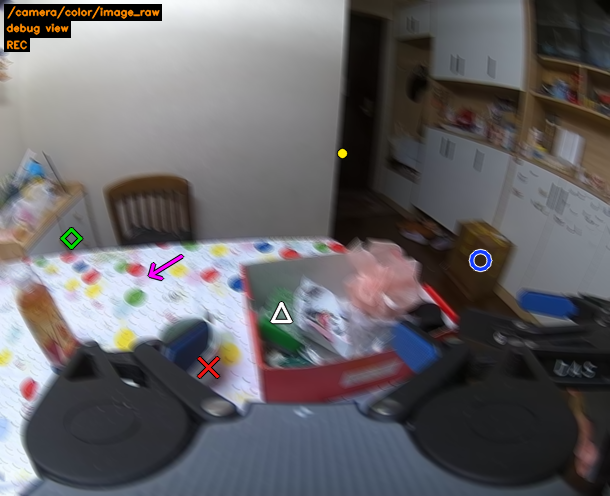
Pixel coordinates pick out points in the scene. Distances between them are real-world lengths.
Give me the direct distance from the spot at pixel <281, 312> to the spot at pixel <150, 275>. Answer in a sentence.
The straight-line distance between the spot at pixel <281, 312> and the spot at pixel <150, 275> is 36.0 centimetres.
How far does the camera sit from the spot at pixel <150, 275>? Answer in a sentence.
Relative to the camera, the spot at pixel <150, 275> sits at a depth of 57.5 centimetres.
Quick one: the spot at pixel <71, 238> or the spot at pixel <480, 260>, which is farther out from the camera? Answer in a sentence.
Between the spot at pixel <480, 260> and the spot at pixel <71, 238>, the object deeper in the scene is the spot at pixel <480, 260>.
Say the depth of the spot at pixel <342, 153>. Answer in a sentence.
The camera is separated from the spot at pixel <342, 153> by 297.4 centimetres.
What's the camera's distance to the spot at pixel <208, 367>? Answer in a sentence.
Relative to the camera, the spot at pixel <208, 367> sits at a depth of 33.8 centimetres.
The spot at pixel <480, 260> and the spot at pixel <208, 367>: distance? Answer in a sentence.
Between the spot at pixel <480, 260> and the spot at pixel <208, 367>, the distance is 174.6 centimetres.
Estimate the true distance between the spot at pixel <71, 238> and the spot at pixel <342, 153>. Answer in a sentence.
The actual distance between the spot at pixel <71, 238> and the spot at pixel <342, 153> is close to 270.6 centimetres.
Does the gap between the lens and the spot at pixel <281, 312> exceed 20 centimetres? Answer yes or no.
yes
